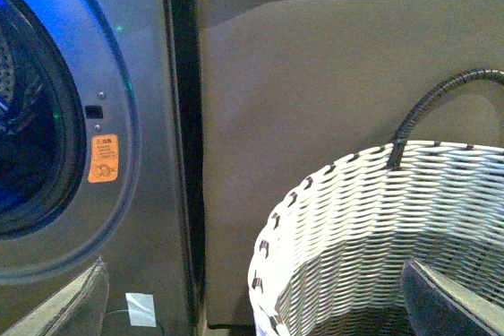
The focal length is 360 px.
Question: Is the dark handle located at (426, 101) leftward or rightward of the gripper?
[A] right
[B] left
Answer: A

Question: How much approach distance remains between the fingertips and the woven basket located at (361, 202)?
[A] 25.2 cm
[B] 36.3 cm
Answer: A

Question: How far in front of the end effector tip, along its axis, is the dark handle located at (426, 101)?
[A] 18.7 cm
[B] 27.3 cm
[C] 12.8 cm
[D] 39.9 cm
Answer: B

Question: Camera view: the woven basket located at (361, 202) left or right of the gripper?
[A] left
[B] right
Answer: B

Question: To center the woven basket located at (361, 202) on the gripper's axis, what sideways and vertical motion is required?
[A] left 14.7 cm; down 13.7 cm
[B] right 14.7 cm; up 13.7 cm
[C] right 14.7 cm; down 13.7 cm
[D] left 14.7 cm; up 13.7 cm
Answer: C

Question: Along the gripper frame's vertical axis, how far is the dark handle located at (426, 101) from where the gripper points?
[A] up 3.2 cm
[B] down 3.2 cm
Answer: B

